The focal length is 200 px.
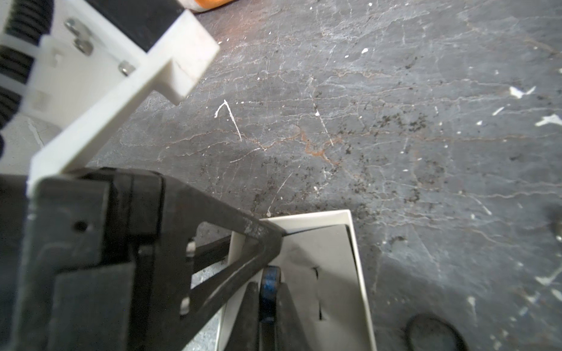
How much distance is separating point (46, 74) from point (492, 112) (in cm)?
23.5

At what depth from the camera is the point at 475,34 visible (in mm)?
169

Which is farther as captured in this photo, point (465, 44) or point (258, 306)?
point (465, 44)

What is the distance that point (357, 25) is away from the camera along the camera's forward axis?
21.8cm

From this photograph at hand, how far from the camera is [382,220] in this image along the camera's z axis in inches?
5.12

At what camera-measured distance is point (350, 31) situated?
0.218m

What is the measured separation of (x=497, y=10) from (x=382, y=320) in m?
0.238

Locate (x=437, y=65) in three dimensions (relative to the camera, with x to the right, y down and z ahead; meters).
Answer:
(0.124, -0.082, 0.167)

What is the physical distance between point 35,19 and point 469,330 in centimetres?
21.3

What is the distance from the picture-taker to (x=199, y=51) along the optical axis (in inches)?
3.36

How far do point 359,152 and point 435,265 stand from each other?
0.258 feet

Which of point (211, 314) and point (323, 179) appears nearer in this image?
point (211, 314)

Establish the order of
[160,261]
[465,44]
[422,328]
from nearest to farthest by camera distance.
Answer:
[160,261] < [422,328] < [465,44]

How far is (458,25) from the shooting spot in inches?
7.00

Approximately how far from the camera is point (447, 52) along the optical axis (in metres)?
0.170

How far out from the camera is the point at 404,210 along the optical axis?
12.9 cm

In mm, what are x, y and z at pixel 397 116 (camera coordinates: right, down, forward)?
(88, -42, 158)

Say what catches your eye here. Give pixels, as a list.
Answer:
- dark blue-black ring [269,274]
